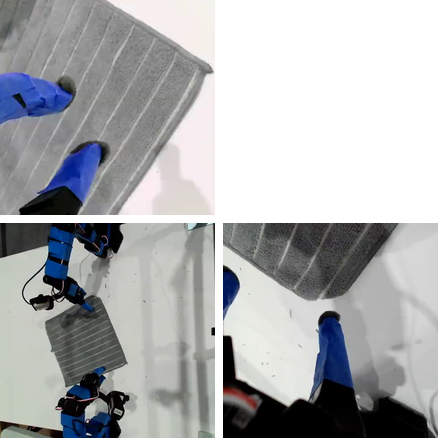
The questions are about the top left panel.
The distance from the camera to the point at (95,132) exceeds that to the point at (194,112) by 1.6 in.
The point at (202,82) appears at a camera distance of 8.7 in.
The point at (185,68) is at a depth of 9.0 in.
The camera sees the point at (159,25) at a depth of 9.8 in.
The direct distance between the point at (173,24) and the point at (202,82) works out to 2.2 in.
